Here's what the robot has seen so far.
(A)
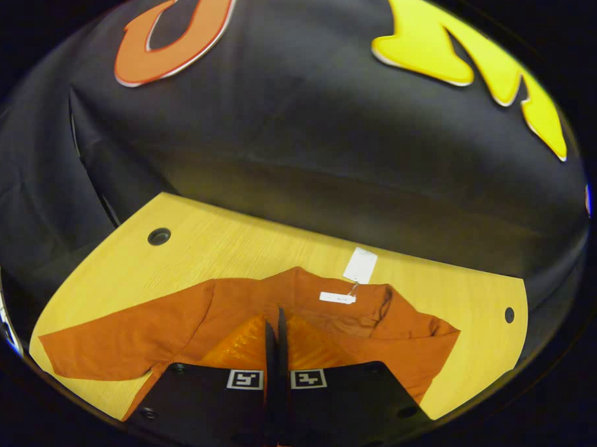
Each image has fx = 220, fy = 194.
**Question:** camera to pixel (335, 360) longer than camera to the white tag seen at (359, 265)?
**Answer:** No

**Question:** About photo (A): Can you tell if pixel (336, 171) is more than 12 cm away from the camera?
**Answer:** Yes

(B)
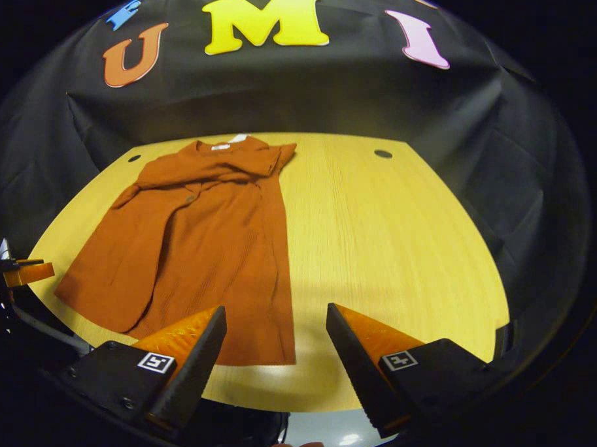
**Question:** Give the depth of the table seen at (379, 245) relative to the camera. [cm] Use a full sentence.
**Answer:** From the viewpoint of this photo, the table seen at (379, 245) is 30.5 cm away.

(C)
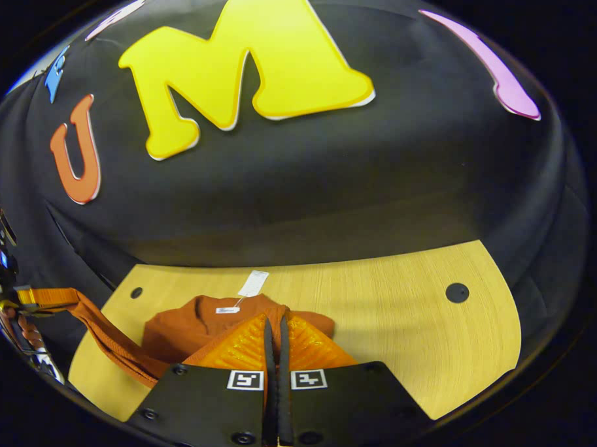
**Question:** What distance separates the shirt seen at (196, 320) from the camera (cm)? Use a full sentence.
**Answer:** The distance from the camera to the shirt seen at (196, 320) is 36.5 cm.

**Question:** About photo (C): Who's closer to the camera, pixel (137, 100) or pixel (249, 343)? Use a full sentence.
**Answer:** In the depth comparison of pixel (137, 100) and pixel (249, 343), the closer one is pixel (249, 343).

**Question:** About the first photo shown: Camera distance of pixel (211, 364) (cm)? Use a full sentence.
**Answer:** From where the picture was taken, pixel (211, 364) is about 6.8 cm away.

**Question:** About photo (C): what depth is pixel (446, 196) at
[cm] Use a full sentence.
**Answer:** The distance between the lens and pixel (446, 196) is 31.2 cm.

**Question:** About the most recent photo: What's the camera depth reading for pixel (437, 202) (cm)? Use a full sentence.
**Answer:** Pixel (437, 202) sits 32.3 cm from the camera.

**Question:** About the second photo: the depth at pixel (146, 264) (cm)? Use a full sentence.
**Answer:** From the look of it, pixel (146, 264) is 23.0 cm from the camera.

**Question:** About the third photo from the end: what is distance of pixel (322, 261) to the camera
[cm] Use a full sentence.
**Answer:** The camera's distance to pixel (322, 261) comes out to 37.2 cm.

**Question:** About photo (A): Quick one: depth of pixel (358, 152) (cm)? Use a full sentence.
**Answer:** The z-distance from the camera to pixel (358, 152) is 23.9 cm.

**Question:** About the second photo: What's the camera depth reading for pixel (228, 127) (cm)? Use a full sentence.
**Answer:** The camera's distance to pixel (228, 127) comes out to 61.9 cm.

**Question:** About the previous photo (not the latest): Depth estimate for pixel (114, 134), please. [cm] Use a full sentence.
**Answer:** The range from the camera to pixel (114, 134) is 52.1 cm.

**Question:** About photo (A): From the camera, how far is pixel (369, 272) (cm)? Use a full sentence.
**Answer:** Measured from the camera, pixel (369, 272) is 35.9 cm away.

